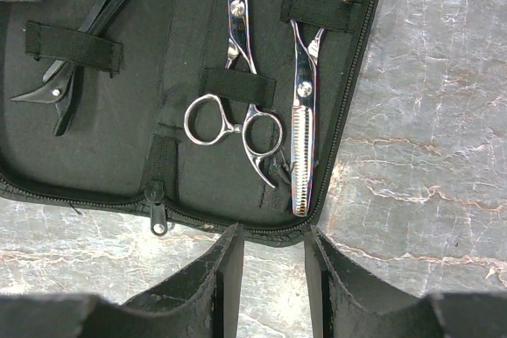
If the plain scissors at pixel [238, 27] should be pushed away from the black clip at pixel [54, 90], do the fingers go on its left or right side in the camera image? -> Left
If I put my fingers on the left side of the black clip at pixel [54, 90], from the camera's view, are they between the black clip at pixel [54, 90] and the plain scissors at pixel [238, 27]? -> No
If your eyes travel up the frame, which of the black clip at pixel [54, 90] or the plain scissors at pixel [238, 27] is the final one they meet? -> The plain scissors
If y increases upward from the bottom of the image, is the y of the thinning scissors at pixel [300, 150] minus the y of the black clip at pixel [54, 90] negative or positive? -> Negative
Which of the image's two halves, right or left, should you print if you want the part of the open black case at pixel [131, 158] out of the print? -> Right
